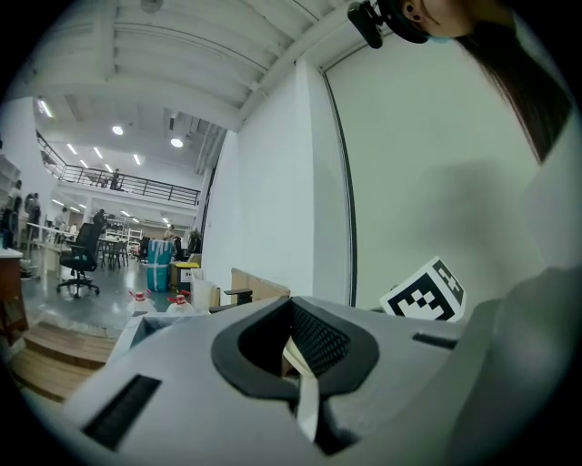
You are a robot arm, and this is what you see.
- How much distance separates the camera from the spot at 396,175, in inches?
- It's about 16.3 inches away.
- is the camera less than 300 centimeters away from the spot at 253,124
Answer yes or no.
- yes
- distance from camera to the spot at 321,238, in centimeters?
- The camera is 40.9 centimeters from the spot at 321,238.
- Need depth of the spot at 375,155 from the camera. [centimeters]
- It's about 47.9 centimeters away.
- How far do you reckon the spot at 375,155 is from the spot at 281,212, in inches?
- My estimate is 18.5 inches.
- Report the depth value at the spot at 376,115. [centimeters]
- Approximately 47.1 centimeters.
